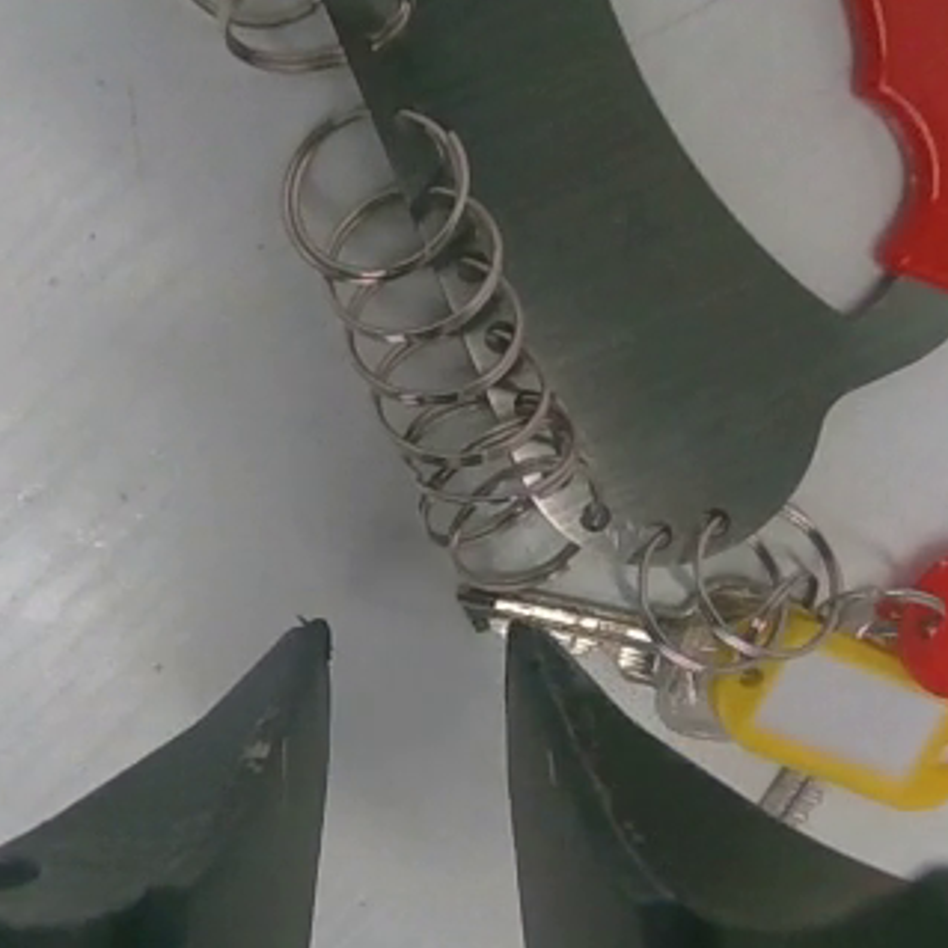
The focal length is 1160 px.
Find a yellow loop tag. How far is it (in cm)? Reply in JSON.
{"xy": [842, 711], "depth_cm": 17.8}
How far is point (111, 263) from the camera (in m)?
0.15
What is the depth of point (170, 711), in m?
0.16
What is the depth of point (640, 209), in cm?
15.3
